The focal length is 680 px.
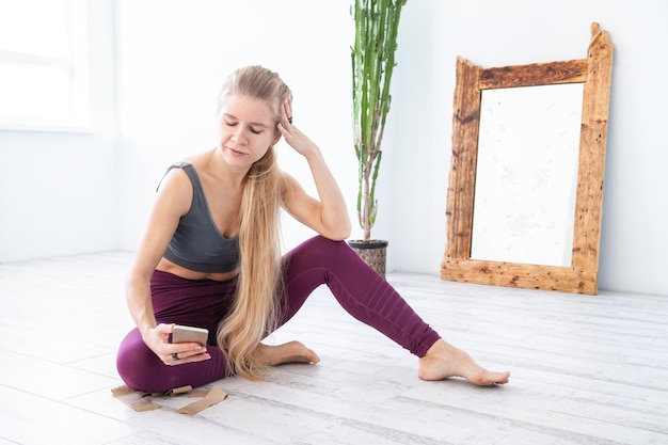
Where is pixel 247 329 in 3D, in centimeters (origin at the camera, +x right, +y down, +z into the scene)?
(-23, 29, 184)

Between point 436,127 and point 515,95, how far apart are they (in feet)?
1.61

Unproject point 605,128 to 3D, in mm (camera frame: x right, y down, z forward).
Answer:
(1306, -451, 3287)

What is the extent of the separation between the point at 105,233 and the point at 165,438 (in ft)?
12.0

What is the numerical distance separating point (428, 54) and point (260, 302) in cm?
241

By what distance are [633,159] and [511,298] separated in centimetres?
91

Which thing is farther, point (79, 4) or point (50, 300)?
point (79, 4)

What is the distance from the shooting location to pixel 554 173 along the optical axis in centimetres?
344

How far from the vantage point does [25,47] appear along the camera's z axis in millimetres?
4449

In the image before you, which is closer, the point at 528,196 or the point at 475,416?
the point at 475,416

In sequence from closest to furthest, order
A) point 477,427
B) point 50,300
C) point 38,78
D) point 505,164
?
1. point 477,427
2. point 50,300
3. point 505,164
4. point 38,78

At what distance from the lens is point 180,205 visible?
1.71 metres

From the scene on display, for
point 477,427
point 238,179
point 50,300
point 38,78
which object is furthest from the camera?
point 38,78

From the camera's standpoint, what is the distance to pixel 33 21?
4.47 meters

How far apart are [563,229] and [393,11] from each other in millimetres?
1398

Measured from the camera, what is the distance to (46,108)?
458 cm

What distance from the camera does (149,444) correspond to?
142cm

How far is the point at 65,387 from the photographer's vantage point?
181 centimetres

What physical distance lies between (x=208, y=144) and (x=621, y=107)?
249cm

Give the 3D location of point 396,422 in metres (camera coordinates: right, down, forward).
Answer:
(0.14, 0.46, 1.58)

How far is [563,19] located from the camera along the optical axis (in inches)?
134

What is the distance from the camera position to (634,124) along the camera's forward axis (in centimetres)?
330

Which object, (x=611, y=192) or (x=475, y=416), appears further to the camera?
(x=611, y=192)
